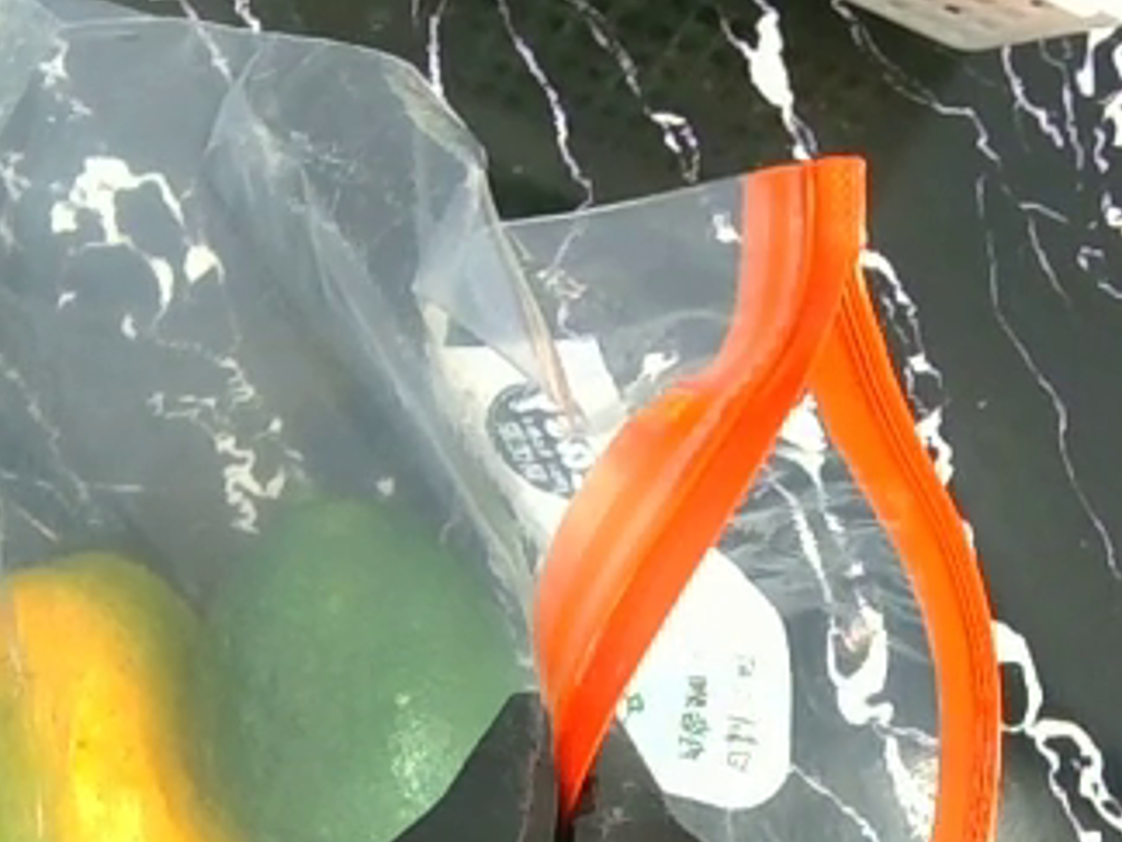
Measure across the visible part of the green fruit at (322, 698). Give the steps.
True size ≈ 8.3 cm
Edge pixels: (230, 810), (445, 552)
Size in pixels = √((445 - 230)² + (810 - 552)²) = 336 px
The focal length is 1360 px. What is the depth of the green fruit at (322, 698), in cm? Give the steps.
Distance from the camera = focal length · true size / size in pixels = 1360 · 8.3 / 336 = 33.6 cm
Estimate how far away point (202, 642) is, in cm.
32.9
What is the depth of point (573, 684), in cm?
12.0
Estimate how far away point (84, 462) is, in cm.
33.3
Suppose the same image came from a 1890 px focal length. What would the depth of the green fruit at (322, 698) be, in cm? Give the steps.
Distance from the camera = focal length · true size / size in pixels = 1890 · 8.3 / 336 = 46.7 cm
